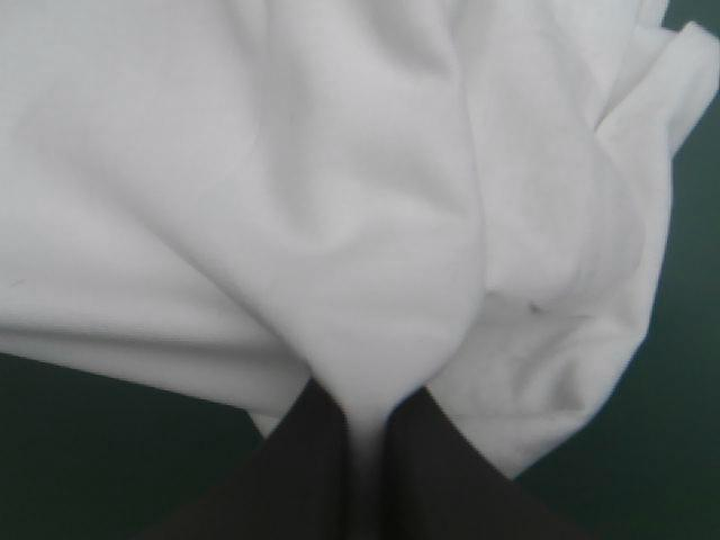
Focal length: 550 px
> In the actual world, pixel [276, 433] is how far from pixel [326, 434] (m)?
They're about 0.008 meters apart.
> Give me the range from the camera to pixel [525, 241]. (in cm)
Pixel [525, 241] sits about 12.6 centimeters away.
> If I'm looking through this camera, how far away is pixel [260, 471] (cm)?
Roughly 7.4 centimeters from the viewpoint.
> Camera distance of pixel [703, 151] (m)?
The depth is 0.147 meters.
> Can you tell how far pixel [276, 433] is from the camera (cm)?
Maybe 8.4 centimeters.
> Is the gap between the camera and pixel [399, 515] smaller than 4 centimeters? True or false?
false
